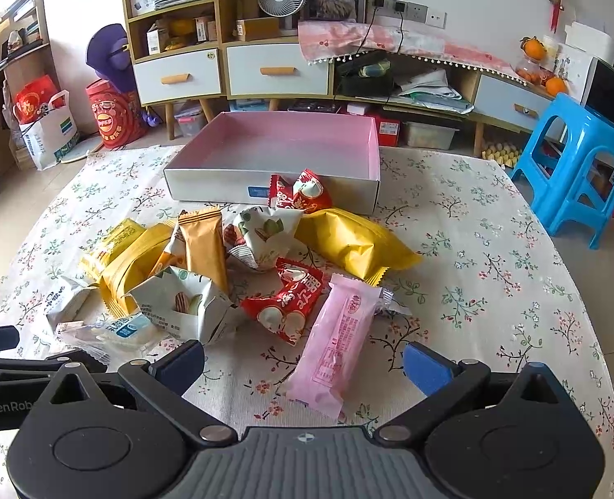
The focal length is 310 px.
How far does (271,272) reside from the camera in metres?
0.28

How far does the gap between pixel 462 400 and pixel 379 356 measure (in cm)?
16.3

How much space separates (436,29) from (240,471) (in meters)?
1.45

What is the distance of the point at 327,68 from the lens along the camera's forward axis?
0.93 meters

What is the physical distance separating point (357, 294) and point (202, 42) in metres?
1.24

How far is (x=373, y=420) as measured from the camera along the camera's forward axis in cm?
18.6

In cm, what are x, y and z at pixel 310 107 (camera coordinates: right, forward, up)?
(1.2, 107.0, 53.9)

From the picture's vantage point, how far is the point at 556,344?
21.7 centimetres

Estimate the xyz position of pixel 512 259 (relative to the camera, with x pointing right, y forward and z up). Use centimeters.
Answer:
(23.8, 29.7, -0.7)

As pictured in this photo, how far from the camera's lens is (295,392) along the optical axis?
186mm

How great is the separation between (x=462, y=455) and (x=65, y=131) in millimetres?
1873

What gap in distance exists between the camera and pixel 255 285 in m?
0.27

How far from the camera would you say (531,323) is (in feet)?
0.78

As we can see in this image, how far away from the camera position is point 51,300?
0.23m

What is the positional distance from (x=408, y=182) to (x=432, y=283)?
0.17 metres

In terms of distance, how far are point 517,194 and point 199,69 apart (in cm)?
107.6

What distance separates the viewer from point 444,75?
939mm

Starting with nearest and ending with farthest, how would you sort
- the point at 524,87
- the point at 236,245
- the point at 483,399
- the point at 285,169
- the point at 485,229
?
the point at 483,399, the point at 236,245, the point at 485,229, the point at 285,169, the point at 524,87

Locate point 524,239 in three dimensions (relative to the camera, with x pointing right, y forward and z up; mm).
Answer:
(282, 324, 18)

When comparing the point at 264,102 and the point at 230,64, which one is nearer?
the point at 230,64

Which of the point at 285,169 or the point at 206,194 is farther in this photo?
the point at 285,169

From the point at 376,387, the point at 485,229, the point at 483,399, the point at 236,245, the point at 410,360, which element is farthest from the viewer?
the point at 485,229

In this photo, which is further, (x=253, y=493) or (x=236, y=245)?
(x=236, y=245)
